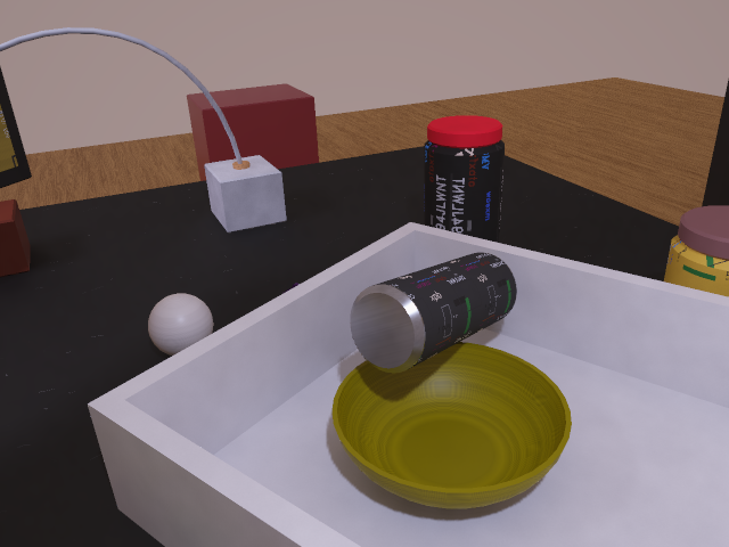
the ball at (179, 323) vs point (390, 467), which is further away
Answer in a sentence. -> The ball at (179, 323) is more distant.
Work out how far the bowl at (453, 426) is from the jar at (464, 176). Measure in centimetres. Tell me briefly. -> Around 25.1 cm, point to point.
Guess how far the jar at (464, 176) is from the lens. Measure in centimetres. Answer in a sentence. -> It's about 56.6 cm away.
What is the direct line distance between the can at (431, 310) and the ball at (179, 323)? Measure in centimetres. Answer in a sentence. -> The distance is about 21.0 cm.
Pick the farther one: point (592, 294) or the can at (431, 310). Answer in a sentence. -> That would be point (592, 294).
